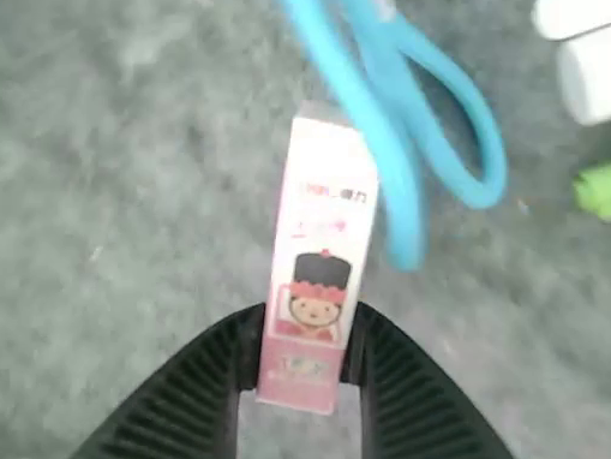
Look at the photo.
**What's the depth of the eraser at pixel (310, 272) in this frame?**
0.113 metres

**Report the depth difference of point (493, 406) with respect to point (154, 102).**
0.035 metres

**closer one? point (262, 410) / point (23, 47)**
Point (23, 47)

**What's the range from the camera to point (447, 117)?**
0.132 metres

**What's the distance from my viewpoint to point (225, 136)?**
0.139 metres

